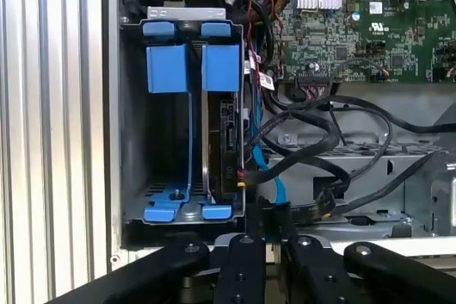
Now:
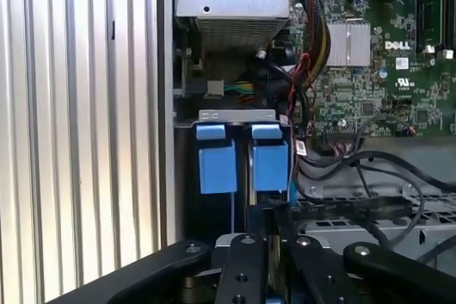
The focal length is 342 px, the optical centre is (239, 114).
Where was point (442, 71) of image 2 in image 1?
[417, 16]
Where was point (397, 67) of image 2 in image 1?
[371, 11]
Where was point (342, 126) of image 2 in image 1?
[314, 69]
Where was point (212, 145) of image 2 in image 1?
[160, 44]
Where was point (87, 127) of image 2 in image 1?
[58, 70]
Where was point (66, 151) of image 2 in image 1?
[37, 93]
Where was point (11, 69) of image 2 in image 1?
out of view
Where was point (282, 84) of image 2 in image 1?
[248, 15]
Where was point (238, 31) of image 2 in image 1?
out of view
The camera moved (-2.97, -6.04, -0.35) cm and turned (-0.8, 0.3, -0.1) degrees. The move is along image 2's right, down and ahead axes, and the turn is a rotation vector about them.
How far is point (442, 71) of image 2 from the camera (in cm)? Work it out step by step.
Match in image 1: (417, 16)
Lens distortion: small
Without the rotation = (417, 16) rotated by (0.8, -0.3, 0.1) degrees = (416, 11)
Shift in y = 11 − 71 = -60 px
Pixels from centre = 11 − 114 = -103 px
Depth = (focal length × move down − pixels from centre × move ahead) ÷ shift = (342 × (-6.04) − (-103) × (-0.35)) ÷ (-60) = (-2065.68 − 36.05) ÷ (-60) = -2101.73 ÷ (-60) = 35.0 cm
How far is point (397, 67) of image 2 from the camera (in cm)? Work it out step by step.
Match in image 1: (371, 11)
Lens distortion: small
Without the rotation = (371, 11) rotated by (0.8, -0.3, 0.1) degrees = (370, 6)
Shift in y = 6 − 67 = -61 px
Pixels from centre = 6 − 114 = -108 px
Depth = (focal length × move down − pixels from centre × move ahead) ÷ shift = (342 × (-6.04) − (-108) × (-0.35)) ÷ (-61) = (-2065.68 − 37.8) ÷ (-61) = -2103.48 ÷ (-61) = 34.5 cm
